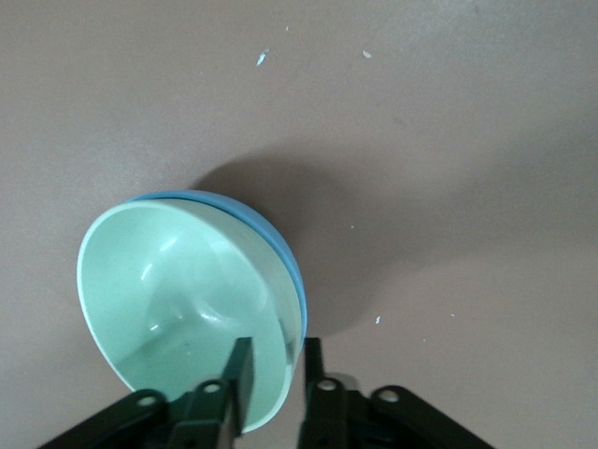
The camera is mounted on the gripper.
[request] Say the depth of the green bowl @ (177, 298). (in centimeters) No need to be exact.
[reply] 23 cm
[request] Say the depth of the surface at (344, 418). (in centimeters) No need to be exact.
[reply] 10 cm
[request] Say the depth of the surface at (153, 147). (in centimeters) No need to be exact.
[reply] 23 cm
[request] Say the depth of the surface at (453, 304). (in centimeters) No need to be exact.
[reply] 24 cm
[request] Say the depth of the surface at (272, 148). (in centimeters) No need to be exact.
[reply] 22 cm
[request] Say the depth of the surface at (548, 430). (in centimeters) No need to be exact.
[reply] 25 cm
